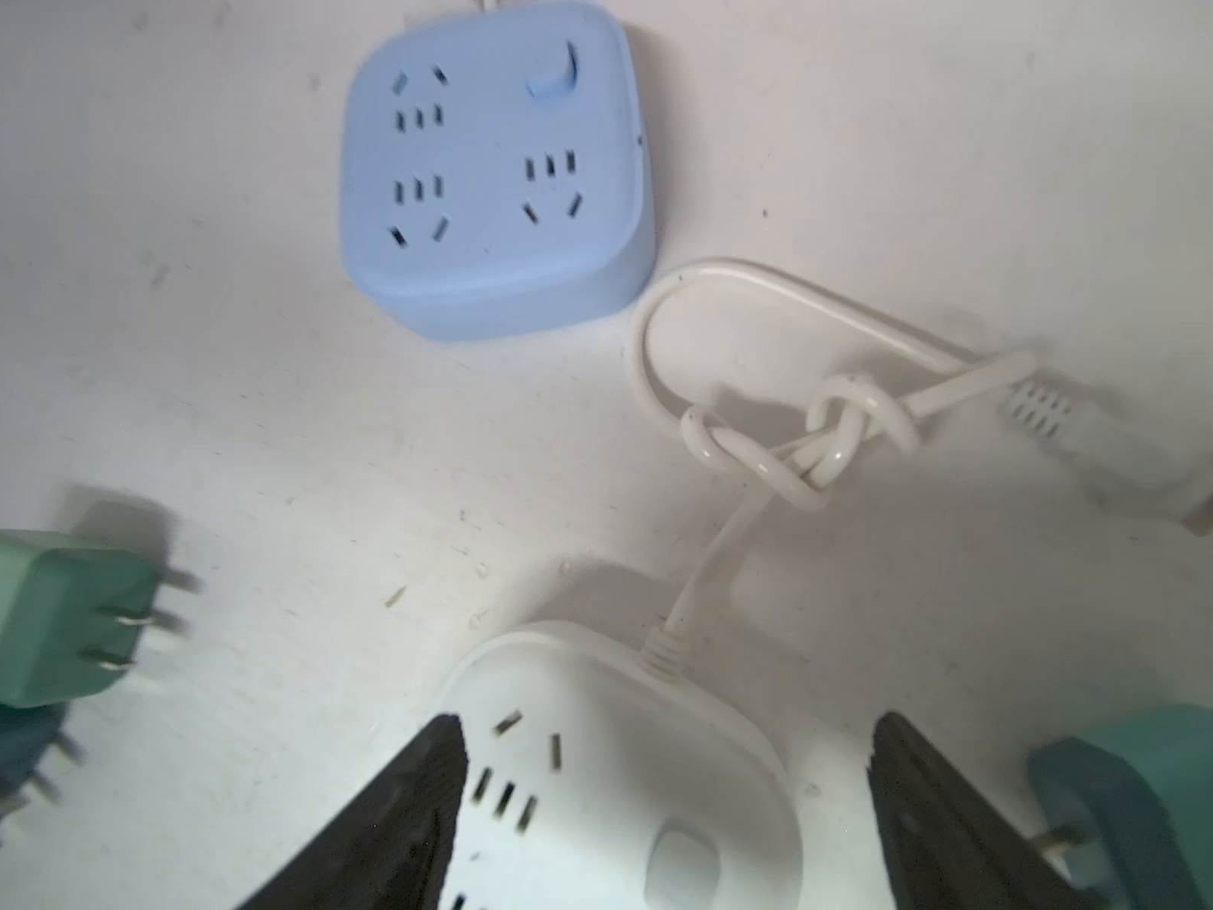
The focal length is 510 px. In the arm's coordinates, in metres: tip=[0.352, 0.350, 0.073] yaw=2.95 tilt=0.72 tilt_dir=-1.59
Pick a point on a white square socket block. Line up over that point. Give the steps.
White square socket block: at (620, 757)
Where the gripper would land: (681, 701)
Offset right in the image ≈ -0.015 m
Offset up in the image ≈ -0.012 m
Image right, in the arm's axes = (cos(yaw), sin(yaw)) = (cos(2.95), sin(2.95)) = (-0.982, 0.190)
Image up, in the arm's axes = (-sin(yaw), cos(yaw)) = (-0.190, -0.982)
Move = offset right * image right + offset up * image up = -0.015 * (-0.982, 0.190) + (-0.012) * (-0.190, -0.982) = (0.017, 0.009) m
New position = tip + move = (0.352, 0.350) + (0.017, 0.009) = (0.369, 0.359) m
Distance to move = sqrt(0.017^2 + 0.009^2) = 0.019 m
Lined up already (within 0.02 m)? 0.019 < 0.02, so yes
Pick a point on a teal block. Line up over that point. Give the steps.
Teal block: at (1204, 812)
Where the gripper would land: (681, 701)
Offset right in the image ≈ 0.114 m
Offset up in the image ≈ -0.020 m
Image right, in the arm's axes = (cos(yaw), sin(yaw)) = (cos(2.95), sin(2.95)) = (-0.982, 0.190)
Image up, in the arm's axes = (-sin(yaw), cos(yaw)) = (-0.190, -0.982)
Move = offset right * image right + offset up * image up = 0.114 * (-0.982, 0.190) + (-0.020) * (-0.190, -0.982) = (-0.108, 0.041) m
New position = tip + move = (0.352, 0.350) + (-0.108, 0.041) = (0.244, 0.391) m
Distance to move = sqrt((-0.108)^2 + 0.041^2) = 0.116 m
Lined up already (within 0.02 m)? 0.116 >= 0.02, so no
